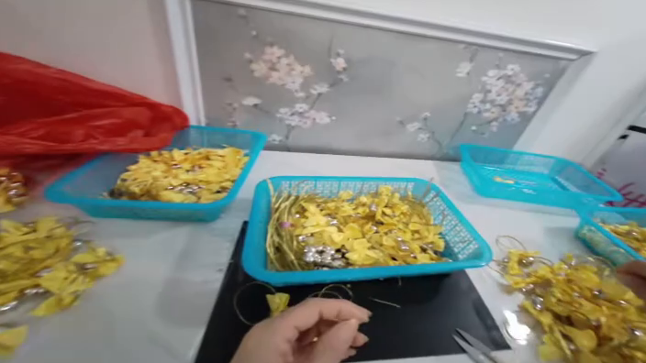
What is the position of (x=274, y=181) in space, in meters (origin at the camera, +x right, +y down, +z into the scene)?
(-0.070, -0.002, 0.446)

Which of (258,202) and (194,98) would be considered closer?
(258,202)

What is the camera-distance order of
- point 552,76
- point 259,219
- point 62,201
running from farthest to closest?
point 552,76 → point 62,201 → point 259,219

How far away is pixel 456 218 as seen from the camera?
1.316 feet

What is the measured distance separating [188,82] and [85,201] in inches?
11.52

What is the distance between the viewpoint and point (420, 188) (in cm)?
47.1

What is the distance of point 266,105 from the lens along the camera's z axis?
56.9 centimetres

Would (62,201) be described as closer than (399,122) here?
Yes

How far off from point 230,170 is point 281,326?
373 mm

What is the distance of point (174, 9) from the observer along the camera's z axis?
43.3 cm

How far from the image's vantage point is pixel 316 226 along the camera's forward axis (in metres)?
0.413

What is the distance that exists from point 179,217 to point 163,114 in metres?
0.253

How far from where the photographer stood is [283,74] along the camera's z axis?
0.520m

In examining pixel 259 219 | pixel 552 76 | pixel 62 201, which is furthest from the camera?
pixel 552 76

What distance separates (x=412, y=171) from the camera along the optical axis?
1.940ft

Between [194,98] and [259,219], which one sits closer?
[259,219]

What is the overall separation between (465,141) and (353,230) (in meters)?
0.438

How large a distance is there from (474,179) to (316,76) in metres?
0.421

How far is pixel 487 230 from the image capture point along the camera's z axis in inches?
19.36

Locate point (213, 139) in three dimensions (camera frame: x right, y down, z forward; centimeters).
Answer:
(-21.9, -11.5, 61.3)

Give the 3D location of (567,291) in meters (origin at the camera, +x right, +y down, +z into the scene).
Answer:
(0.274, 0.164, 0.320)

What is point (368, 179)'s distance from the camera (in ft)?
1.532

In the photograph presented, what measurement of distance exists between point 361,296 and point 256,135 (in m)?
0.410
